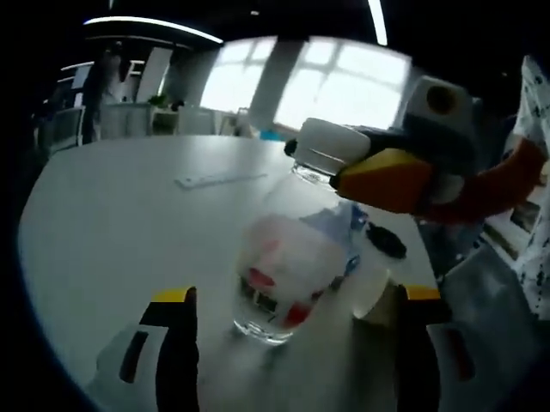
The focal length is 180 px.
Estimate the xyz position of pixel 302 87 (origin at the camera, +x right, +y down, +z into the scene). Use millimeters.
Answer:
(166, -1929, 2385)

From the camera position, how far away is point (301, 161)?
0.076 meters

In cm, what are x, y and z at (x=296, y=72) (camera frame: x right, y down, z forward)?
(8.8, -224.4, 232.9)

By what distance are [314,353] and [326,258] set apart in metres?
0.131

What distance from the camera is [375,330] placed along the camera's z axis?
0.178 m

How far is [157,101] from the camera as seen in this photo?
2.102 m

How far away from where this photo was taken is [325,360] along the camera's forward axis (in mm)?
133

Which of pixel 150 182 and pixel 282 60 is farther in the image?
pixel 282 60

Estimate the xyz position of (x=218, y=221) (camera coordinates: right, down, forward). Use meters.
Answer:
(-0.119, 0.016, 0.281)

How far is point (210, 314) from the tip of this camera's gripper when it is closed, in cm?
9.3

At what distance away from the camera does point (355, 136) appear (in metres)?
0.065

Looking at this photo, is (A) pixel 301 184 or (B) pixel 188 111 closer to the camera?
(A) pixel 301 184

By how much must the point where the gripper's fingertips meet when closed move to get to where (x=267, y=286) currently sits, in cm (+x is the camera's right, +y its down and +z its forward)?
(-1.0, -1.1, -3.6)

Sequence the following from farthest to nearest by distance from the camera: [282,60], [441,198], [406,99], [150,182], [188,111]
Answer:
[282,60] → [406,99] → [188,111] → [150,182] → [441,198]

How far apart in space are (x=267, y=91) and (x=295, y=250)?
10.835ft

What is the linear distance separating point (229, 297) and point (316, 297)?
122mm

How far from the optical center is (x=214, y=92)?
3.062 m

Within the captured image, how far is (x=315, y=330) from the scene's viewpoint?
166mm

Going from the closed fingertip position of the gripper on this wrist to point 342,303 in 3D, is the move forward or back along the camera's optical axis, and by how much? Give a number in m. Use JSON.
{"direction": "forward", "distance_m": 0.087}

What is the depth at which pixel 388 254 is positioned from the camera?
366 millimetres

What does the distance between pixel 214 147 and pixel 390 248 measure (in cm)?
74.7

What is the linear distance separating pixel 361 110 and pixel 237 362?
8.988 feet

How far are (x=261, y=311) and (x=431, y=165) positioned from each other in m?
0.122

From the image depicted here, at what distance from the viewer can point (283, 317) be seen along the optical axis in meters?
0.094

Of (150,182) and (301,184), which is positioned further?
(150,182)

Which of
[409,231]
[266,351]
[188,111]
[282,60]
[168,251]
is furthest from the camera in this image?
[282,60]

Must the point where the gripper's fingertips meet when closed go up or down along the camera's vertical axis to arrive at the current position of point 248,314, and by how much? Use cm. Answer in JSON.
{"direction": "down", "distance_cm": 1.9}
